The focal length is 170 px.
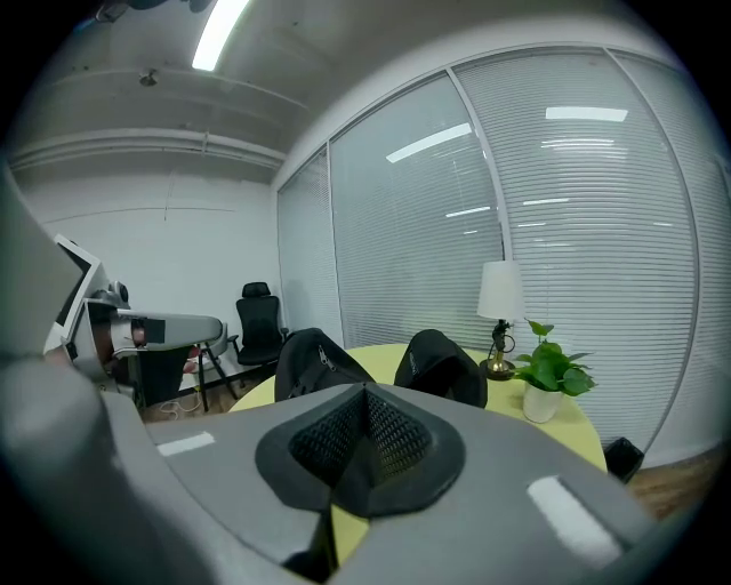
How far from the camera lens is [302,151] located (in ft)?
4.998

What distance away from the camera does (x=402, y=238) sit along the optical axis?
936 millimetres

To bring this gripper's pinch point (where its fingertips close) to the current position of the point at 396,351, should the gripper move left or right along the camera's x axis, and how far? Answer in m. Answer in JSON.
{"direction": "right", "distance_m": 0.161}

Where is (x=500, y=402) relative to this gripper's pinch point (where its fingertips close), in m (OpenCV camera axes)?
(0.374, 0.245, 0.245)

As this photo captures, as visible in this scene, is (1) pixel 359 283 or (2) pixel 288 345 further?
(1) pixel 359 283

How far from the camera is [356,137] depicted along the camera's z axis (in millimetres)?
1059

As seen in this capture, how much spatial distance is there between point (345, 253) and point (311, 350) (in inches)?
40.56

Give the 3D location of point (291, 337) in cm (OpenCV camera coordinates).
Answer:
(-12.1, 7.2, 26.5)

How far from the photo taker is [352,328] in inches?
49.49

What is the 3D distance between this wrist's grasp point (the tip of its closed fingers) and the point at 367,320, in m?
1.062

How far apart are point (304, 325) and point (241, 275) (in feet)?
3.355

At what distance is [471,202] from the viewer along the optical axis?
680mm

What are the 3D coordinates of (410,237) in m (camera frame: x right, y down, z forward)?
(0.244, -0.309, 0.903)

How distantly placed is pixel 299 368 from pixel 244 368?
213.7cm

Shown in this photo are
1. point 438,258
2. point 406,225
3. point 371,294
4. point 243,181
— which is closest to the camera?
point 438,258

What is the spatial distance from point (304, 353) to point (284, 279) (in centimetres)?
188.4

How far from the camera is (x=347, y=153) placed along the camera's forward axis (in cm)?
113.1

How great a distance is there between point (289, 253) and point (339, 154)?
112.5cm

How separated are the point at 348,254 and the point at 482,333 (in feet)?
3.138

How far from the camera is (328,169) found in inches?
49.83

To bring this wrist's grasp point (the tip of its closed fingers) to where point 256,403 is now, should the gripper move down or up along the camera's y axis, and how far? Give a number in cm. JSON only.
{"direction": "down", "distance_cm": 28.1}

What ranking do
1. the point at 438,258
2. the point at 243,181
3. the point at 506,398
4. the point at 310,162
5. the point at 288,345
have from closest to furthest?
the point at 288,345
the point at 506,398
the point at 438,258
the point at 310,162
the point at 243,181

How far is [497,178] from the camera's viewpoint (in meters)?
0.577

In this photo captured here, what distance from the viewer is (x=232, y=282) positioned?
1.747 meters

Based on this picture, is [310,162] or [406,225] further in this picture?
[310,162]

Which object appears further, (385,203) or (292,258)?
(292,258)

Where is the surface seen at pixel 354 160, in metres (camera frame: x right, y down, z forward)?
(-0.085, -0.990, 1.098)
